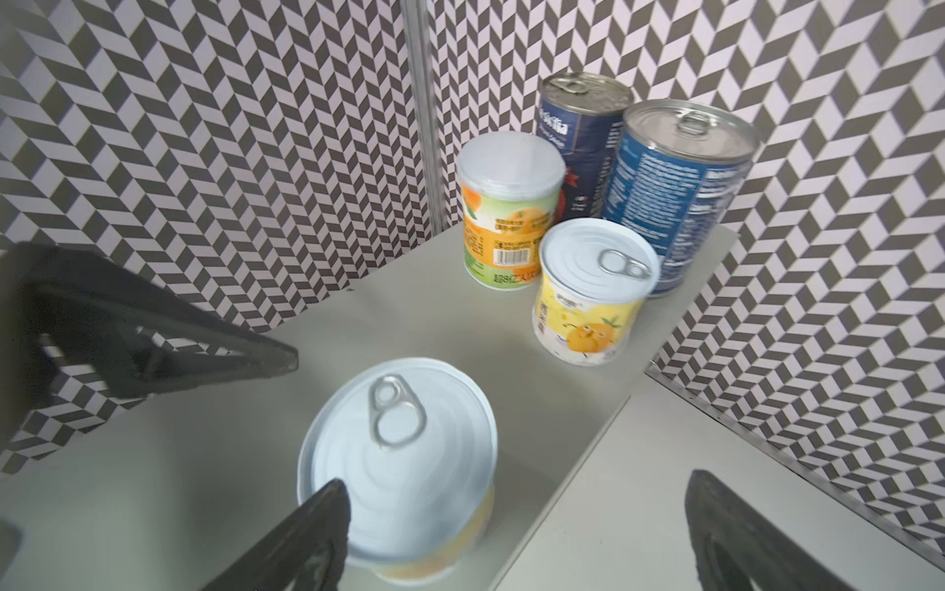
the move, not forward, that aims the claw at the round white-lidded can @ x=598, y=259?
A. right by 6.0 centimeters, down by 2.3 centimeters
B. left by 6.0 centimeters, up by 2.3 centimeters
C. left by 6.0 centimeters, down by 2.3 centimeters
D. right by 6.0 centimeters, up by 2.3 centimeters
D
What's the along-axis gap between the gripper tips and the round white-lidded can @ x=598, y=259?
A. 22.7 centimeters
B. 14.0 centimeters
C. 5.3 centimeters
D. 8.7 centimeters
B
